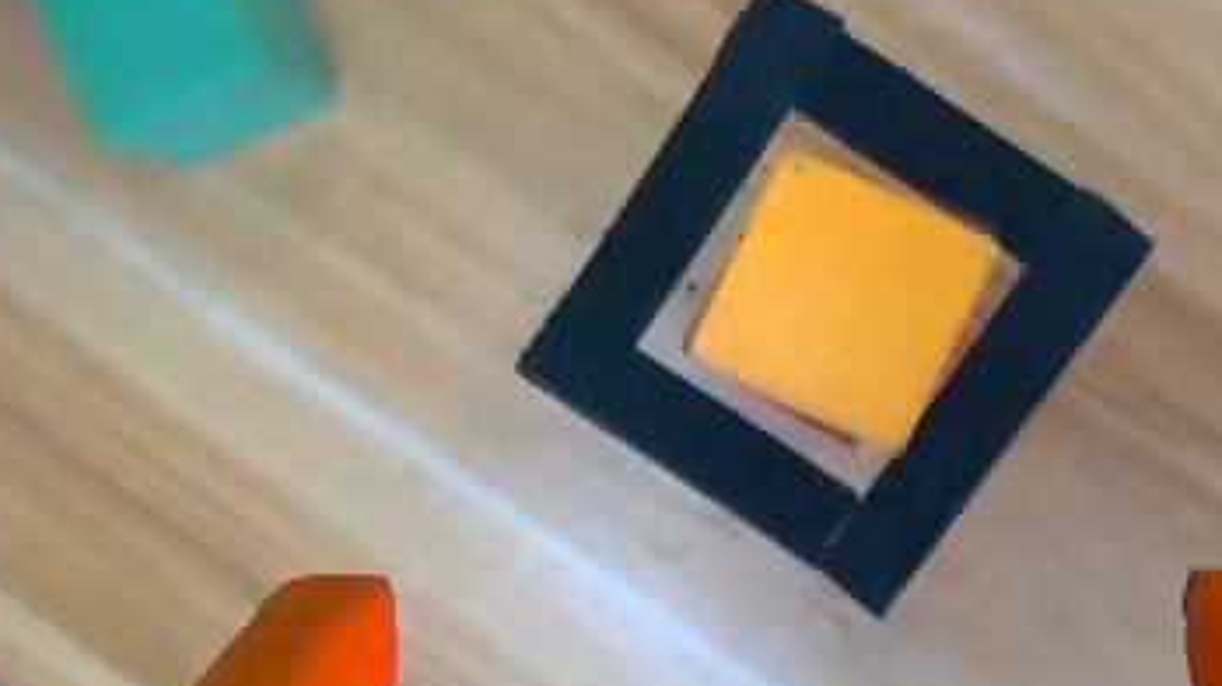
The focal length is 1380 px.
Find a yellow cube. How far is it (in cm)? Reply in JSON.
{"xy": [852, 288], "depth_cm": 22.6}
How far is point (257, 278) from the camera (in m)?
0.320
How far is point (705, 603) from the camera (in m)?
0.320
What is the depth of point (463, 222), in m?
0.313
